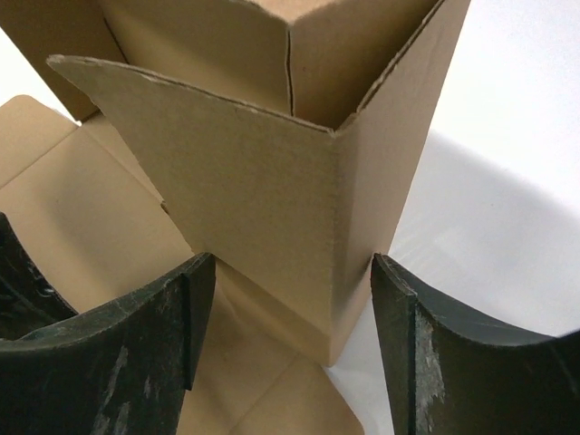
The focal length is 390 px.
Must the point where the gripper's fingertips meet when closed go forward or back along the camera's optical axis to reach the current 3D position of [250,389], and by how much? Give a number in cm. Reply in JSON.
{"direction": "forward", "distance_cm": 6.8}

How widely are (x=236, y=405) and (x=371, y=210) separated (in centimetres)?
15.4

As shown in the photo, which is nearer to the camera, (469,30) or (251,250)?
(251,250)

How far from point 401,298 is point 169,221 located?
0.20 m

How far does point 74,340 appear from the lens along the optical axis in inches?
2.76

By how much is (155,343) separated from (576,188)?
0.870ft

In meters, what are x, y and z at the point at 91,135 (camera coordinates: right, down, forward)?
(-0.157, -0.065, 0.315)

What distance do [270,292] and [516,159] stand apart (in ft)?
0.65

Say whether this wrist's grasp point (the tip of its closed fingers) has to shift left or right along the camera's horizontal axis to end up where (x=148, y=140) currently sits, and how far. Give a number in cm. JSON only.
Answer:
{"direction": "left", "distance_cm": 4.0}

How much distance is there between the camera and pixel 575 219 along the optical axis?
23.3 centimetres

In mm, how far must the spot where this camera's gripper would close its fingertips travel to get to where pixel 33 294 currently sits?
119

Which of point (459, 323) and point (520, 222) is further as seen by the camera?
point (520, 222)

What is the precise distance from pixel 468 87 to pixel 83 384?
0.999ft

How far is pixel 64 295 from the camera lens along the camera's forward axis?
0.845 feet

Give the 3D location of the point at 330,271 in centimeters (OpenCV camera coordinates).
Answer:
(1.1, 1.5, 11.0)

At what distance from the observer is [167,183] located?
0.13 meters

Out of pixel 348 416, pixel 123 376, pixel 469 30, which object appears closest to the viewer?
pixel 123 376

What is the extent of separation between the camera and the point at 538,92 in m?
0.28

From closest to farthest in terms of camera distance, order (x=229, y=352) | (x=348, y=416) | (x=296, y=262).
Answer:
1. (x=296, y=262)
2. (x=348, y=416)
3. (x=229, y=352)

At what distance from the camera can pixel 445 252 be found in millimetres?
235

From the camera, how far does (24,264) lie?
176 millimetres

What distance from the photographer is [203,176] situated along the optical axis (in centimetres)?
10.6

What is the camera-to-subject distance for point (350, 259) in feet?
0.39

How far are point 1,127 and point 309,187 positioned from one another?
35.5cm

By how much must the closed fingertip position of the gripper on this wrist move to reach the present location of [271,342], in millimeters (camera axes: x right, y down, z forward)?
(-11, 54, 77)

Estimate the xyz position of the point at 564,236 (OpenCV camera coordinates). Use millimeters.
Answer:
(166, 12, 229)

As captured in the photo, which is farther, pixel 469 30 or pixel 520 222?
pixel 469 30
